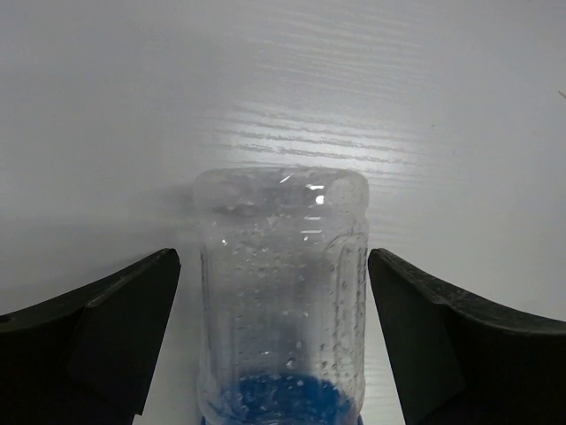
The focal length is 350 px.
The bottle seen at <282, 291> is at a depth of 14.2 cm.
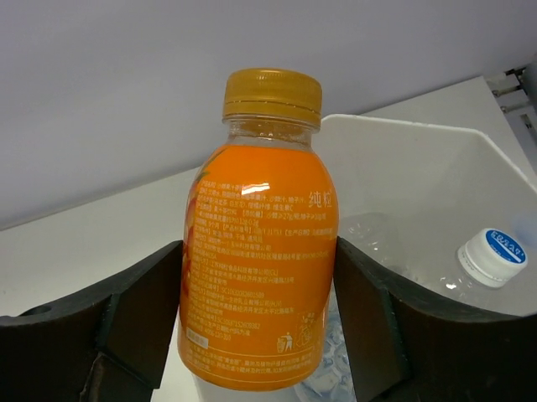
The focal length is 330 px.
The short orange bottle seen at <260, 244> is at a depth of 10.9 cm.
